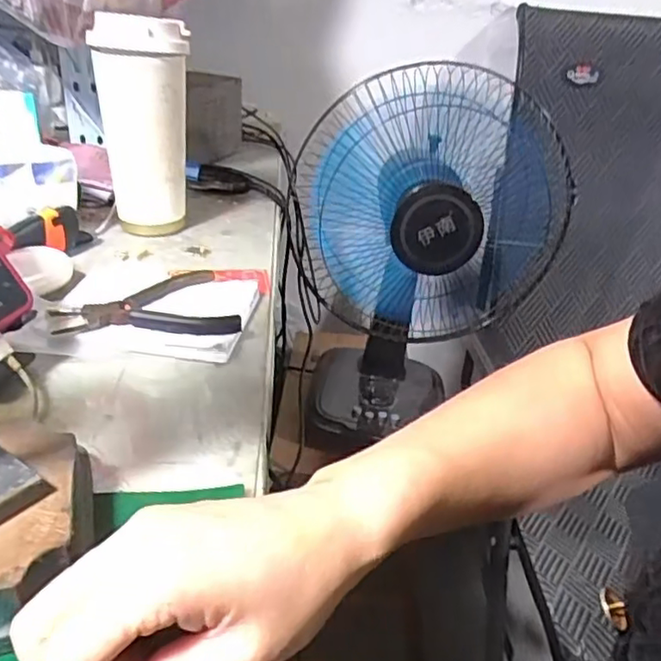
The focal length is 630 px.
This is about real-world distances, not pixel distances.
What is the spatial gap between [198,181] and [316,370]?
15.70 inches

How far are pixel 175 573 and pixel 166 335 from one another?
262 mm

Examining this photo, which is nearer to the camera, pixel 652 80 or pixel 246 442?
pixel 246 442

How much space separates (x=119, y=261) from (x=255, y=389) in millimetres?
241

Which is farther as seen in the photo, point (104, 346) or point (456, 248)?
point (456, 248)

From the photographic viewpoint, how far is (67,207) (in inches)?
22.00

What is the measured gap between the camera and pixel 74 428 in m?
0.368

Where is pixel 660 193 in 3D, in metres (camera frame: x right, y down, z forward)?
(0.561, -0.233, 1.070)

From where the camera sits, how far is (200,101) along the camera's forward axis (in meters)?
0.833

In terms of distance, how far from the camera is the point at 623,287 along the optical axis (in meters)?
1.122

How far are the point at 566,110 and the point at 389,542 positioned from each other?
977mm

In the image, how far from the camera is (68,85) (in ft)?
2.414

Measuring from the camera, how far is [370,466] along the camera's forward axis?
28.6 cm

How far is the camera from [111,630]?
0.200 m

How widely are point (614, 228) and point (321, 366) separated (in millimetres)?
551

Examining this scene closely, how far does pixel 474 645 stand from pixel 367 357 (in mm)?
442

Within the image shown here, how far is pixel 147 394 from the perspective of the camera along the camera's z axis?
40.2 centimetres

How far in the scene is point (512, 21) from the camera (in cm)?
117.5

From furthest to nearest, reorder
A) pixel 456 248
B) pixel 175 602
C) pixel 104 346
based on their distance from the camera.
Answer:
pixel 456 248 → pixel 104 346 → pixel 175 602

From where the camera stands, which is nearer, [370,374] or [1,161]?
[1,161]

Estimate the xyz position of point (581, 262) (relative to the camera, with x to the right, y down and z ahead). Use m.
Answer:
(0.433, -0.117, 1.088)

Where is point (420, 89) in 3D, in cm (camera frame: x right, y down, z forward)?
(10.4, -27.8, 72.7)

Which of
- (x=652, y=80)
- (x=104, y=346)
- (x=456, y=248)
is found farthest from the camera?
(x=652, y=80)
